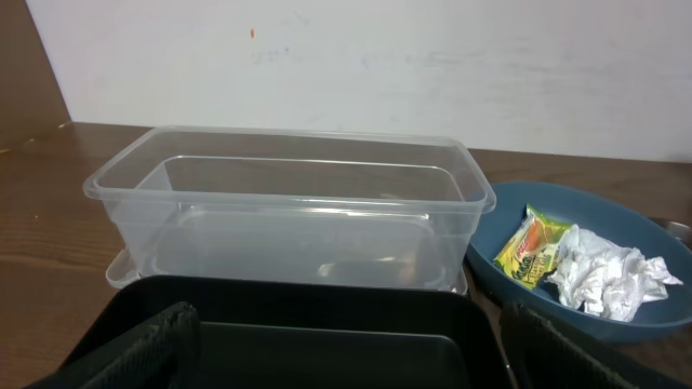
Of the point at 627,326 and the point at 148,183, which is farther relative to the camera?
the point at 148,183

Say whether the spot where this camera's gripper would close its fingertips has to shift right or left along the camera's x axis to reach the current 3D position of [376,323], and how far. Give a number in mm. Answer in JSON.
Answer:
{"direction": "right", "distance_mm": 23}

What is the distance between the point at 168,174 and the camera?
1.205 feet

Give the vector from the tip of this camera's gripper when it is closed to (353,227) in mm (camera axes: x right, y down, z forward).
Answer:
(4, -8, 178)

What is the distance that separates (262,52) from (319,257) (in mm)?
407

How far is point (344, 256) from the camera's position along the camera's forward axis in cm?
29.6

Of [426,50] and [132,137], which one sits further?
[132,137]

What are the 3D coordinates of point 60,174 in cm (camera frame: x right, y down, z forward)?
(-39.7, -2.8, 47.7)

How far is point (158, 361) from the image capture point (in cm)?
7.6

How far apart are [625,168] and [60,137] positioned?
3.093ft

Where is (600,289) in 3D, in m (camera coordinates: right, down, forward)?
(0.214, 0.080, 0.296)

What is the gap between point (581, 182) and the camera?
52.5 cm

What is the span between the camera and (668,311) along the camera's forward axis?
0.904 feet

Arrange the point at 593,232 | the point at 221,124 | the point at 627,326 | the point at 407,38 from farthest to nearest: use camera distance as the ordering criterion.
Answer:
the point at 221,124
the point at 407,38
the point at 593,232
the point at 627,326

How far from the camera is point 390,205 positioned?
0.850 ft

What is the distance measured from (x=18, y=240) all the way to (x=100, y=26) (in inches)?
15.22

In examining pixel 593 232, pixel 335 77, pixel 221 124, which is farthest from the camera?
pixel 221 124

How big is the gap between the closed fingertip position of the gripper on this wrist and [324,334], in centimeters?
19.8

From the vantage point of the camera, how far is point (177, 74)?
1.950ft

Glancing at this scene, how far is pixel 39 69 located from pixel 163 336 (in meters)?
0.735

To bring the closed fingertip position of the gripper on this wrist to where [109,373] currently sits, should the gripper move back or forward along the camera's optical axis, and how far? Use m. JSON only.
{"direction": "back", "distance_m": 0.034}

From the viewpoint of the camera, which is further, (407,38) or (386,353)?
(407,38)

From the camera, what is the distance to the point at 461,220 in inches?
10.47

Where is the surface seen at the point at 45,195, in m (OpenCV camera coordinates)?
(-0.377, 0.000, 0.432)

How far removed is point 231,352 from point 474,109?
50.7 centimetres

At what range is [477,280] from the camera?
1.097ft

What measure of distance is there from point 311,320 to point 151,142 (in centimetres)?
23.2
